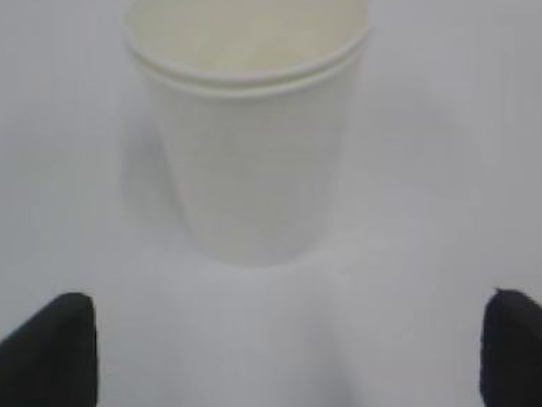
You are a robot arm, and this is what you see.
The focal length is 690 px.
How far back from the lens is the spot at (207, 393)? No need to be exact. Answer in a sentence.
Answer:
From where the picture was taken, the spot at (207, 393) is about 209 millimeters away.
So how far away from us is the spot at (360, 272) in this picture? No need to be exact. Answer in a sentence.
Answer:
The scene depth at the spot at (360, 272) is 242 millimeters.
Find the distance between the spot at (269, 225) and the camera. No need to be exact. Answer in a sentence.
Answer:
The distance between the lens and the spot at (269, 225) is 228 millimeters.
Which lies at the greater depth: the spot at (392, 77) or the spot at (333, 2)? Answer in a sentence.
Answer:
Comparing how far the spot at (392, 77) and the spot at (333, 2) are from the camera, the farther is the spot at (392, 77).
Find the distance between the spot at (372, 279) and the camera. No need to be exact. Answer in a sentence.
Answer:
In camera coordinates, the spot at (372, 279) has a depth of 239 millimeters.
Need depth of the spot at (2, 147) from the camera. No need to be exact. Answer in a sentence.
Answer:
The z-distance from the camera to the spot at (2, 147) is 293 millimeters.
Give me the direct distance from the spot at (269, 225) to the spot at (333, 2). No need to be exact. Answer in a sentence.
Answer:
Going straight from the spot at (269, 225) to the spot at (333, 2) covers 74 millimeters.
